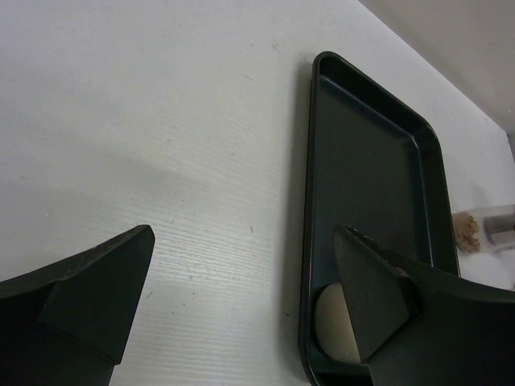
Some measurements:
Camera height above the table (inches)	8.1
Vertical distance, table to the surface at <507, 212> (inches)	1.8
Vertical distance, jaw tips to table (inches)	3.2
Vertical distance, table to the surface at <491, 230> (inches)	1.2
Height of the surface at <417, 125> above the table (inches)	0.6
